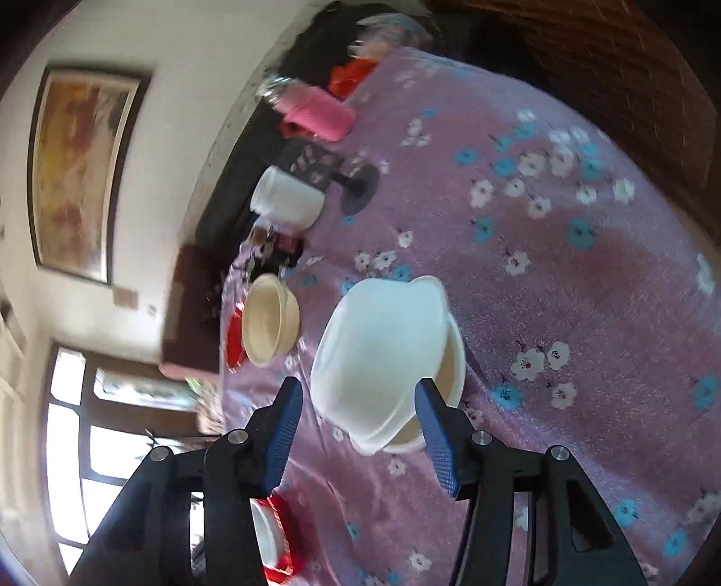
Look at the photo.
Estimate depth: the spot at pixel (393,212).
308 mm
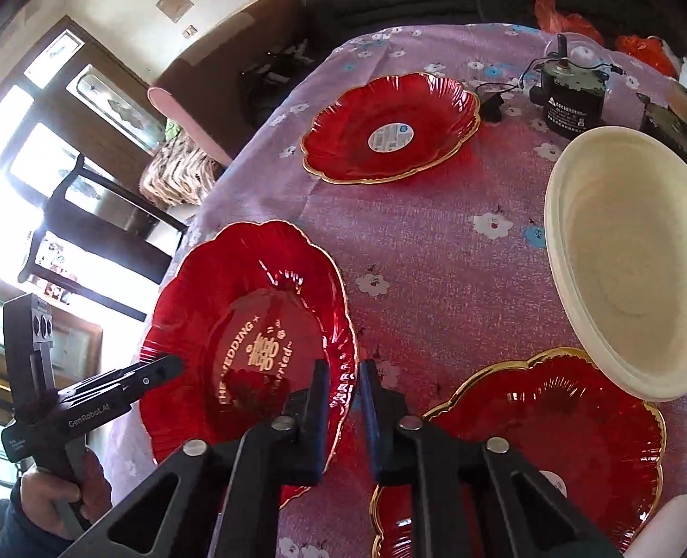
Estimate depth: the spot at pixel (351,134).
251 mm
